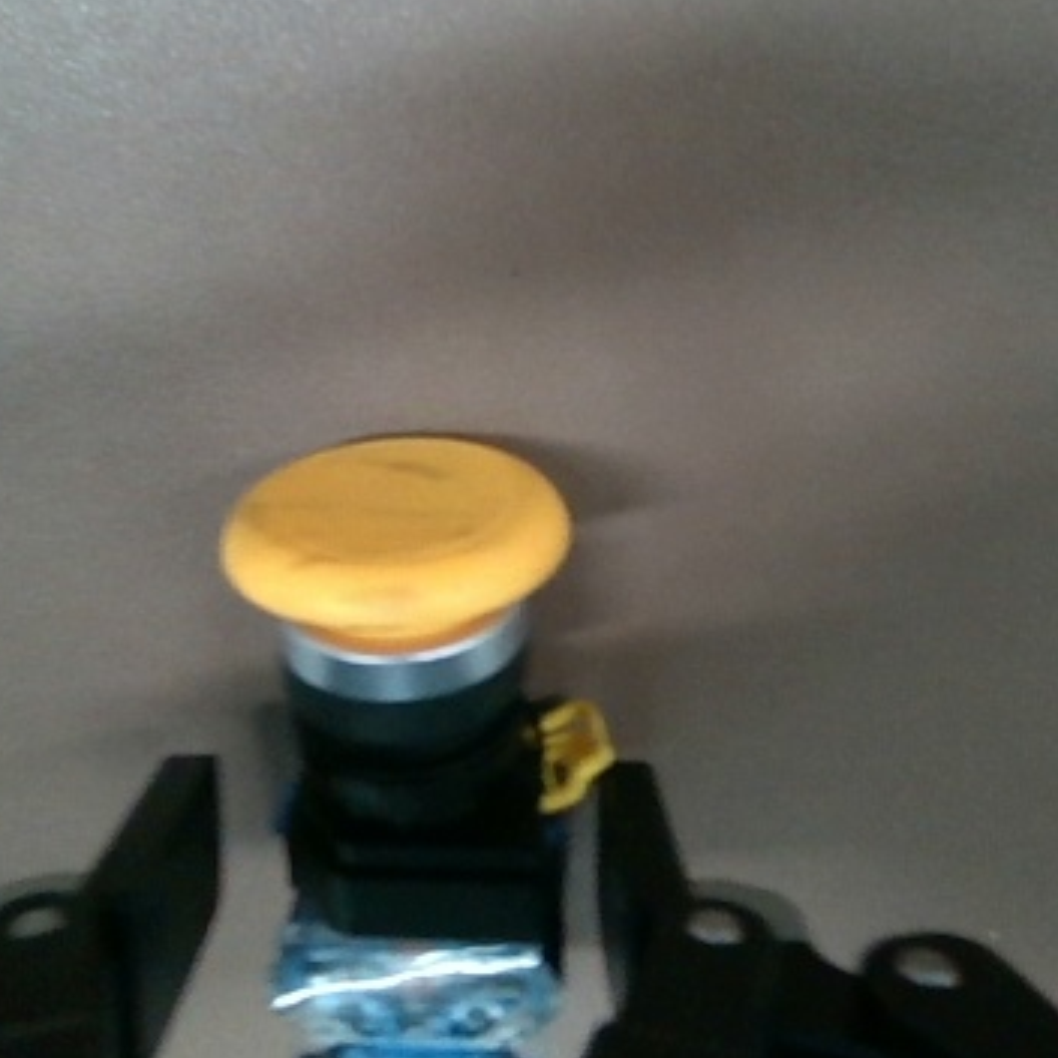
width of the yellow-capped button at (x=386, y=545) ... 37mm
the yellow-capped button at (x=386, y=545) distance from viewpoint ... 122mm
